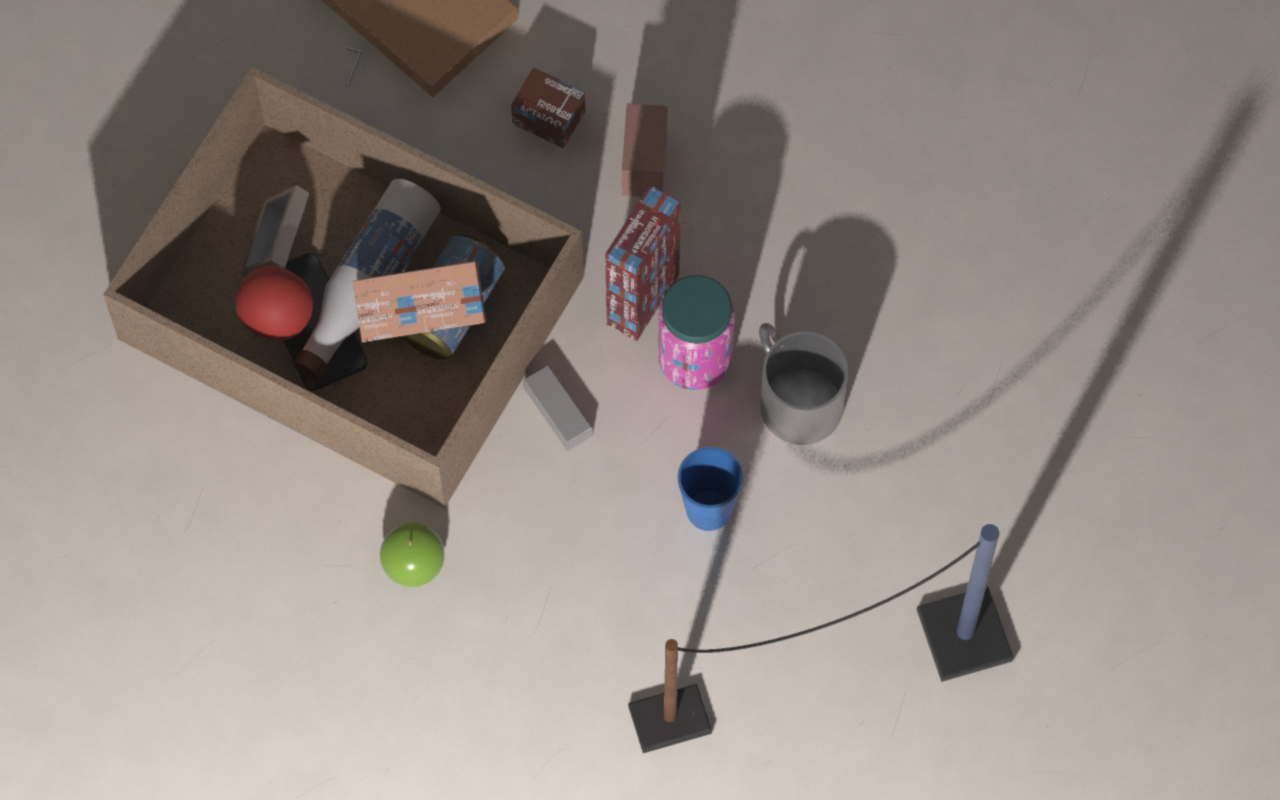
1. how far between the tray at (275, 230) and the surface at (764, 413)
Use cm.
56
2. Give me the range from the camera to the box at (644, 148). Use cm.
406
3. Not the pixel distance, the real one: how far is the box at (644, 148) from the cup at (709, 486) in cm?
38
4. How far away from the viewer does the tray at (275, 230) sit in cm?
405
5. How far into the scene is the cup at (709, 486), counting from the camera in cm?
397
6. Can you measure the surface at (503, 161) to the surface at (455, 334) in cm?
24
